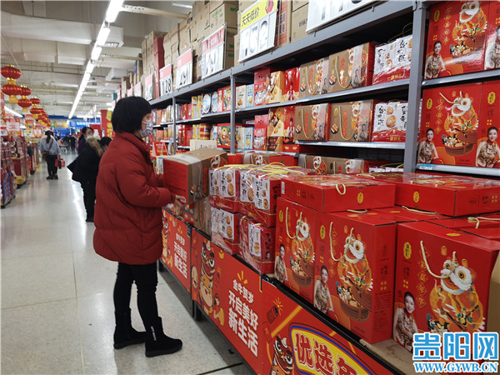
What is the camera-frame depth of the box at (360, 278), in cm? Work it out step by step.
Edge pixels: (366, 212), (360, 337)
Real span parallel to the image plane: about 47.2 cm
Span in the image = sqrt((366 - 360)^2 + (337 - 212)^2) = 125 px
Focal length: about 390 px
Depth = focal length * real span / span in the image = 390 * 47.2 / 125 = 147.3 cm
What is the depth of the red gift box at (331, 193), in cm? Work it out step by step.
Edge pixels: (280, 193), (395, 193)
Real span parallel to the image plane: about 51.5 cm
Span in the image = 395 - 280 = 115 px
Depth = focal length * real span / span in the image = 390 * 51.5 / 115 = 174.7 cm
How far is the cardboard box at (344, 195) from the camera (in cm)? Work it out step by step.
Edge pixels: (280, 192), (395, 192)
Real span parallel to the image plane: about 51.5 cm
Span in the image = 395 - 280 = 115 px
Depth = focal length * real span / span in the image = 390 * 51.5 / 115 = 174.7 cm
